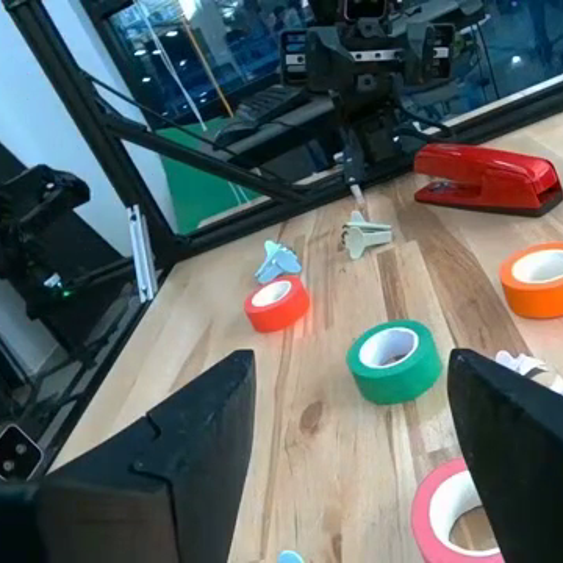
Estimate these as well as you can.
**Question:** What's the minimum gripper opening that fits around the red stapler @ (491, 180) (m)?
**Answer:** Roughly 0.060 meters.

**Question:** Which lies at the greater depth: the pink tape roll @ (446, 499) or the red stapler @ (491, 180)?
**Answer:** The red stapler.

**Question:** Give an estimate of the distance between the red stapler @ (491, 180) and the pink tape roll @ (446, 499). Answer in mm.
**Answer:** ~349 millimeters

